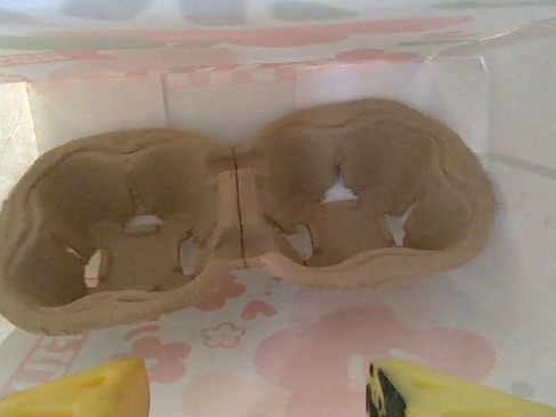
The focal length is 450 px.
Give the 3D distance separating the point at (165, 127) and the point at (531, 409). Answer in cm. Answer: About 21 cm, straight-line.
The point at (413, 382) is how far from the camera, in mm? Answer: Approximately 79 mm.
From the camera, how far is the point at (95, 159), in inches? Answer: I'd say 9 in.
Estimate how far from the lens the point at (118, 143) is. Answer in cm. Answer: 24 cm from the camera.
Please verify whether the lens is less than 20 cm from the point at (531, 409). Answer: yes
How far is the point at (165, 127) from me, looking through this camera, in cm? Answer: Somewhere near 24 cm.
